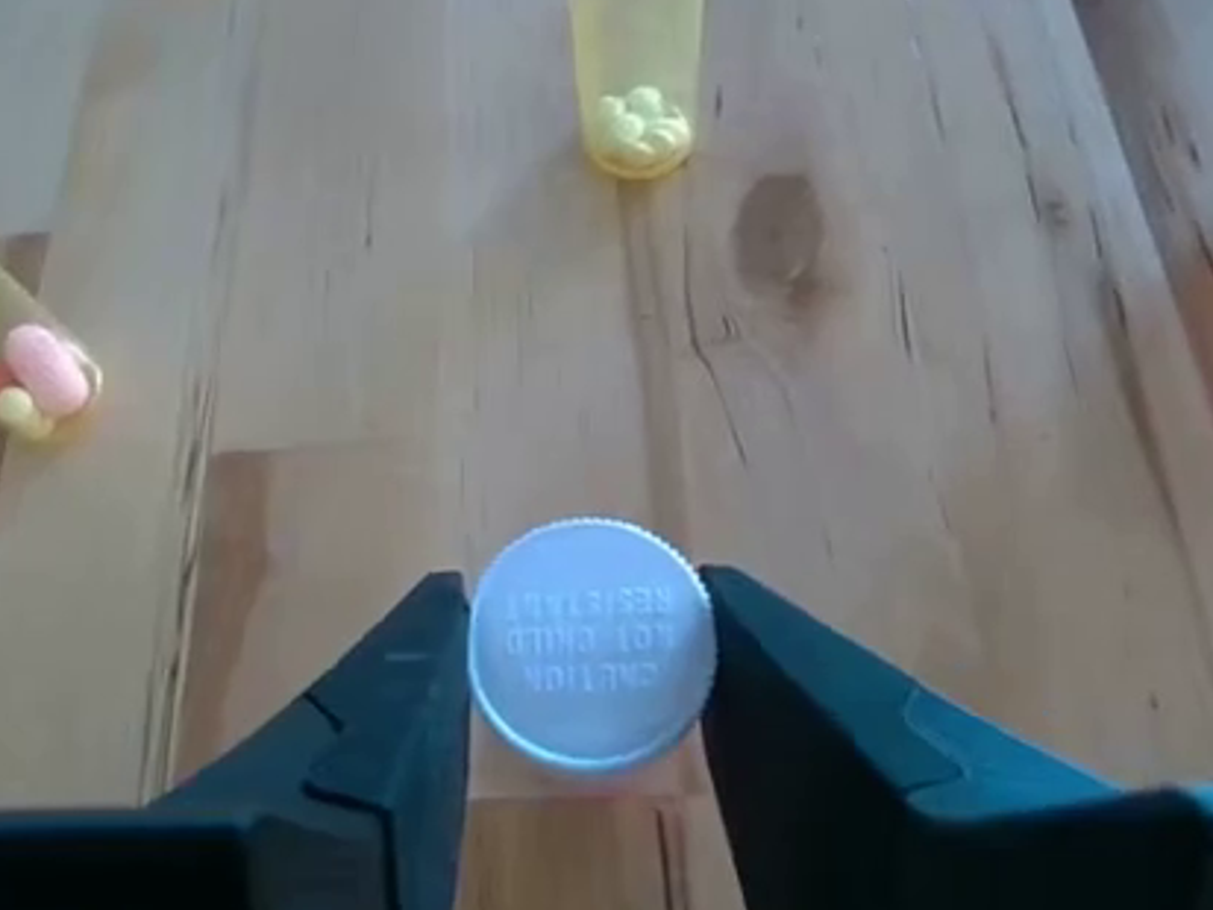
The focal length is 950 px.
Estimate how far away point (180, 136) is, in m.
0.215
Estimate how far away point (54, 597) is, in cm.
17.4
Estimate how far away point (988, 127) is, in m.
0.187
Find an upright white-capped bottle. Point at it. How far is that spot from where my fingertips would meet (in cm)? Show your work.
Where the fingertips would meet: at (590, 607), depth: about 10.9 cm
Upright white-capped bottle: at (591, 647), depth: about 9.6 cm
Forward = object depth - fingertip depth = 9.6 - 10.9 = -1.3 cm
Right of the fingertips: about -0.1 cm
Down from the fingertips: about 0.2 cm
Straight-line distance = sqrt(forward^2 + right^2 + down^2) = sqrt((-1.3)^2 + (-0.1)^2 + 0.2^2) = 1.3 cm
